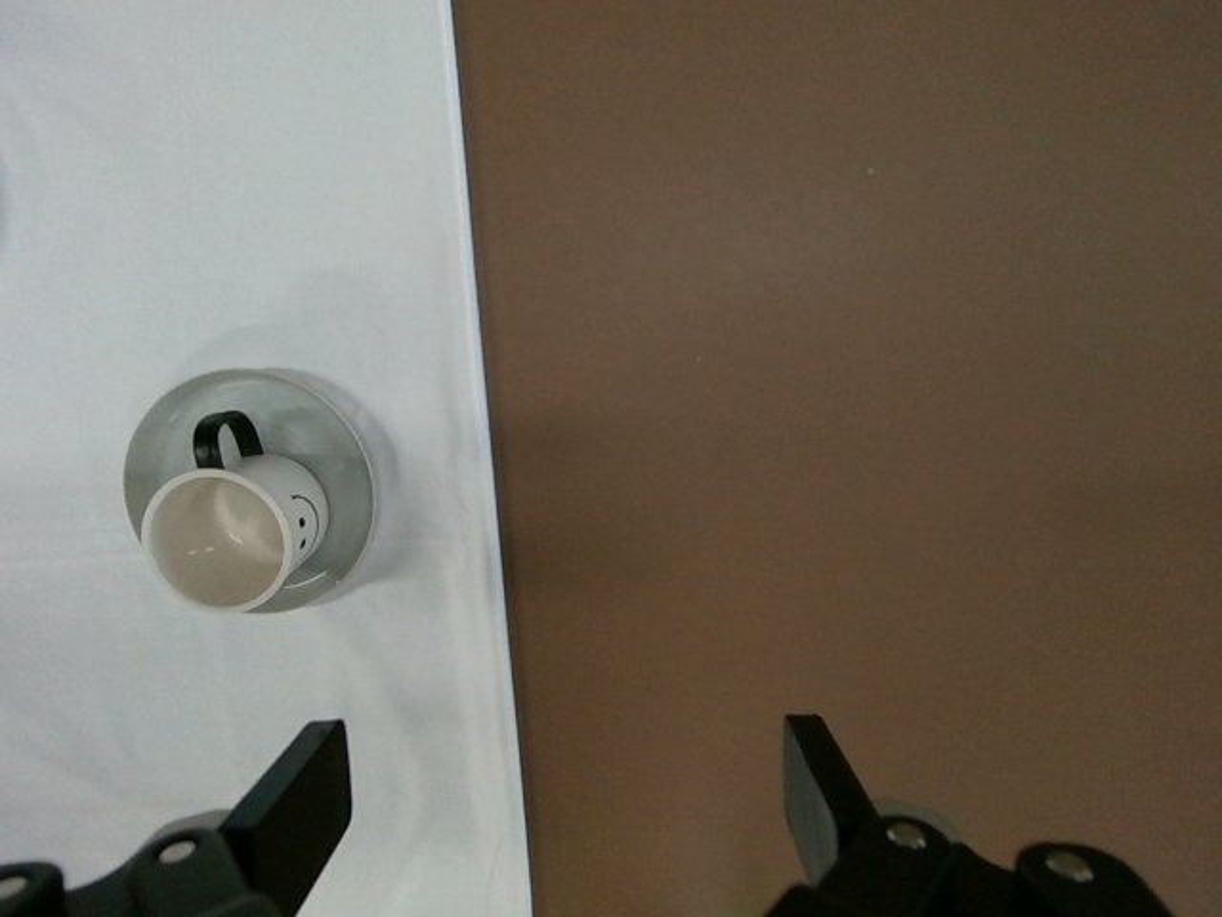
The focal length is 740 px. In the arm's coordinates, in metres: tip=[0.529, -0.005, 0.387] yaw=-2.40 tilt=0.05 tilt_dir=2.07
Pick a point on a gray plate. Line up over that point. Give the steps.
Gray plate: at (298, 425)
Going straight down, the gripper lands at: (602, 453)
Gap right in the image ≈ -0.223 m
Gap up in the image ≈ 0.024 m
Image right, in the arm's axes = (cos(yaw), sin(yaw)) = (cos(-2.40), sin(-2.40)) = (-0.737, -0.675)
Image up, in the arm's axes = (-sin(yaw), cos(yaw)) = (0.675, -0.737)
Move = gap right · image right + gap up · image up = -0.223 · (-0.737, -0.675) + 0.024 · (0.675, -0.737) = (0.181, 0.133) m
Goal = tip + move = (0.529, -0.005) + (0.181, 0.133) = (0.710, 0.128) m
Distance to move = √(0.181² + 0.133²) = 0.225 m
Lined up to begin with (within 0.02 m)? 0.225 ≥ 0.02, so no
